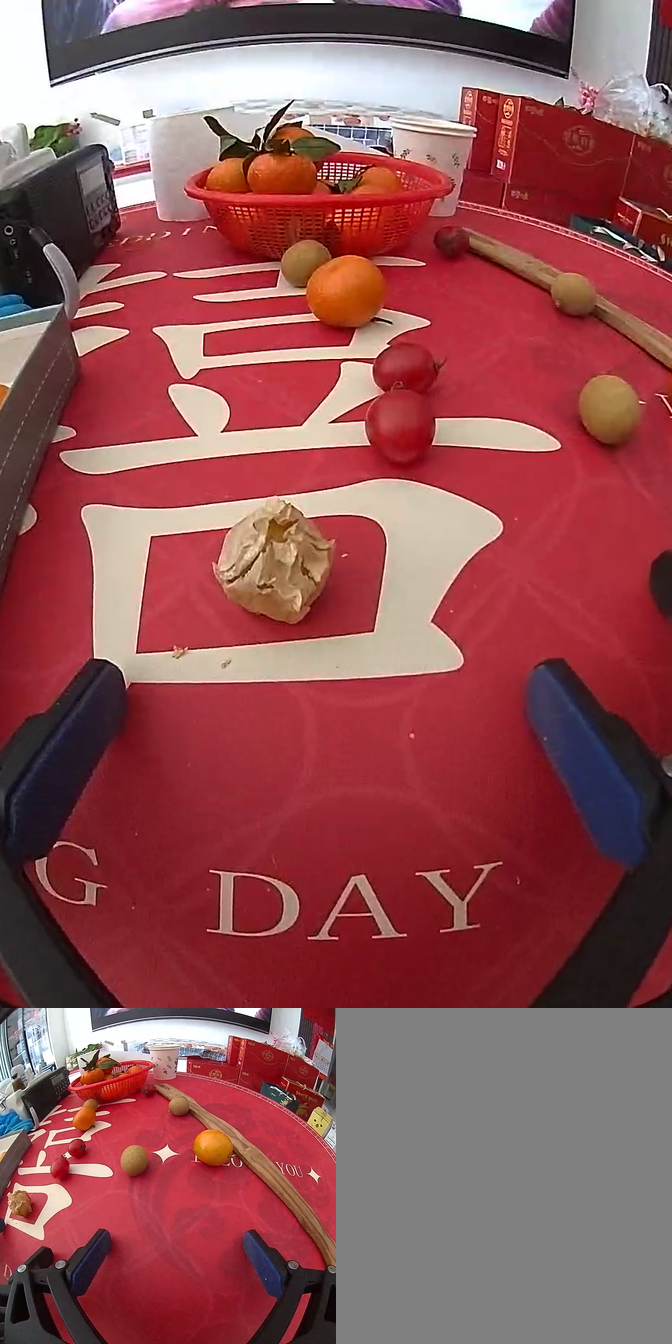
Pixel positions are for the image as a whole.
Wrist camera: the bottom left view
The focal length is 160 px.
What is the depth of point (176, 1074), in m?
0.311
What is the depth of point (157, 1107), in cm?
22.4
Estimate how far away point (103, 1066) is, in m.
0.214
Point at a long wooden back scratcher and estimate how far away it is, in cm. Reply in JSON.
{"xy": [265, 1173], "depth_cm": 14.0}
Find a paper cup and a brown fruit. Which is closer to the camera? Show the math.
Paper cup: at (163, 1061), depth ≈ 26.4 cm
Brown fruit: at (134, 1160), depth ≈ 13.2 cm
Depths: 13.2 < 26.4
Closer to the camera: brown fruit
